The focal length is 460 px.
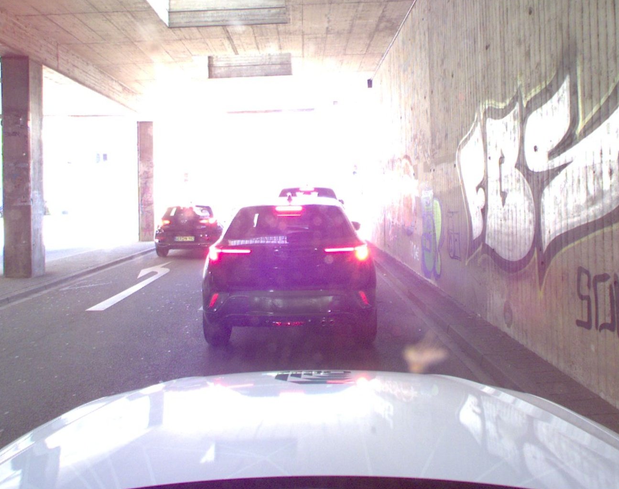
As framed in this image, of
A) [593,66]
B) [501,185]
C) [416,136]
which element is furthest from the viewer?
[416,136]

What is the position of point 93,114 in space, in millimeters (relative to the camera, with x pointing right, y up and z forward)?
(-8217, 4900, 17173)

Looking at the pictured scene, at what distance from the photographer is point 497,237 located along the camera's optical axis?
16.3 feet

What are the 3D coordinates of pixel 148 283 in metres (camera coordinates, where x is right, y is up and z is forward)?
(-2.87, -0.66, 8.39)

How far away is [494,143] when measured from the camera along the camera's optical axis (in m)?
4.90

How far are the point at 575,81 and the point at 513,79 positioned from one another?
3.52 feet

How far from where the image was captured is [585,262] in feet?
11.2

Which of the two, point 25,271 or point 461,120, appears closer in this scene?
point 461,120

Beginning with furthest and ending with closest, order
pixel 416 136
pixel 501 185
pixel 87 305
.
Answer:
pixel 416 136, pixel 87 305, pixel 501 185

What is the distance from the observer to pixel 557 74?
3582 millimetres

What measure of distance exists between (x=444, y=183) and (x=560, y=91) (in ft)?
10.2

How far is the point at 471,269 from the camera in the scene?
5828 mm

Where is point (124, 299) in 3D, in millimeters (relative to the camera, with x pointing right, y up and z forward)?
(-2791, -793, 7135)

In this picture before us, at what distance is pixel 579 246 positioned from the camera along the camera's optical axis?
3.51 metres

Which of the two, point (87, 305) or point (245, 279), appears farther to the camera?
point (87, 305)

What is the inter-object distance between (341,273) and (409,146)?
508cm

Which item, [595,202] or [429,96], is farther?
[429,96]

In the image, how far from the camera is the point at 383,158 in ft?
38.3

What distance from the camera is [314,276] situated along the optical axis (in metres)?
4.45

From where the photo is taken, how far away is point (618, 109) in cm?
291

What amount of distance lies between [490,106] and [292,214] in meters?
2.44

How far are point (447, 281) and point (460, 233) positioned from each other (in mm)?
916

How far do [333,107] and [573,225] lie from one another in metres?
13.7
